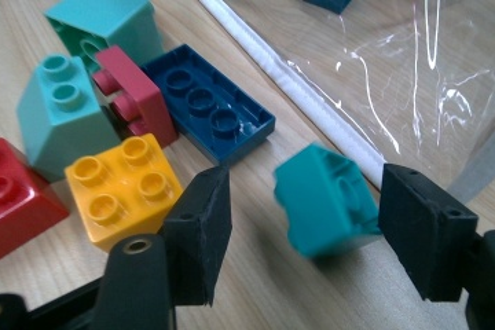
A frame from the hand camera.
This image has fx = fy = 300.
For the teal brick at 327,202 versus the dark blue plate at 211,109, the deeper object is the dark blue plate.
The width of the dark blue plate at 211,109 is 3.3 cm.
